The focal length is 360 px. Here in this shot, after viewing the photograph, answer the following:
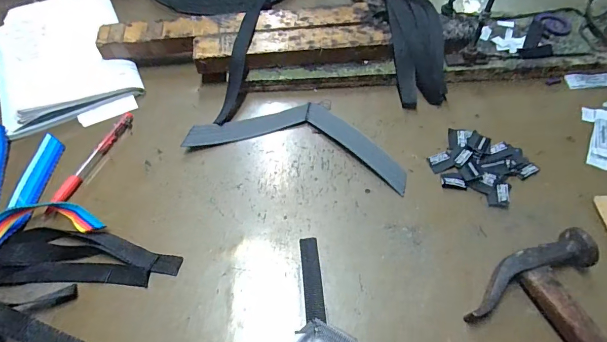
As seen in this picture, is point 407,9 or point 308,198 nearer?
point 308,198

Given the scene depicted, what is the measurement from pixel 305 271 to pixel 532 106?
0.327 meters

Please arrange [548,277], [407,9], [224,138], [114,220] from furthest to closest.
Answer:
[407,9]
[224,138]
[114,220]
[548,277]

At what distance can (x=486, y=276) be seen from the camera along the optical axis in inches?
12.15

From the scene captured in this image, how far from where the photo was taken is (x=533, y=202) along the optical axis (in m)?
0.349

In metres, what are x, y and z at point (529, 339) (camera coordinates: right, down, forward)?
(0.180, 0.134, 0.284)

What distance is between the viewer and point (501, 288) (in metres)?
0.285

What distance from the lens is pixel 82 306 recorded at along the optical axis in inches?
11.73

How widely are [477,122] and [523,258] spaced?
16.8 cm

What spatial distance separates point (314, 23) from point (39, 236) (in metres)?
0.361

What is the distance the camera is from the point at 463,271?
0.314 metres

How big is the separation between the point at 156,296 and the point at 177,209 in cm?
8.0

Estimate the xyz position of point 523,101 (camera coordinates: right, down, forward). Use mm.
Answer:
(259, -81, 421)

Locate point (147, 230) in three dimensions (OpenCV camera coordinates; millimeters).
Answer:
(-144, 55, 332)

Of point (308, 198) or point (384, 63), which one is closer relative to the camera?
point (308, 198)

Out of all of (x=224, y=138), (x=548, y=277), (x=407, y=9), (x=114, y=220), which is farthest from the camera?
(x=407, y=9)

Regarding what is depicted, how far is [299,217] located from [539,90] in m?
0.331

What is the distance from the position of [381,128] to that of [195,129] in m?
0.202

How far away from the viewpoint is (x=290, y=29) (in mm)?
426

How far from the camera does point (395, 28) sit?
421mm

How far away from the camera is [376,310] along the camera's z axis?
297 millimetres

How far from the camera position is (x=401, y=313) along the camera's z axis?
11.63 inches

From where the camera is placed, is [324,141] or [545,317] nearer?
[545,317]
